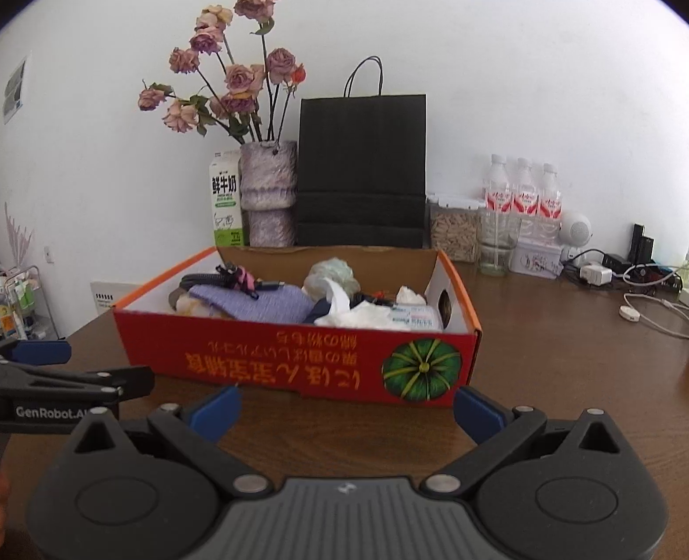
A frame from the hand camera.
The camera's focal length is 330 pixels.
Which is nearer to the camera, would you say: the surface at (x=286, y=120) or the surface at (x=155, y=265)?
surface at (x=286, y=120)
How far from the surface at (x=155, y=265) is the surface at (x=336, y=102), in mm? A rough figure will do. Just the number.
753
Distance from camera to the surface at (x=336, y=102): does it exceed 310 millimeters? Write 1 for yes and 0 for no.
1
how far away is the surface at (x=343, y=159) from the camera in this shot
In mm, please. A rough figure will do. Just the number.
613
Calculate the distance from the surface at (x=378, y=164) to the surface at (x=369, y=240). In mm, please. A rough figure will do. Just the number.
152
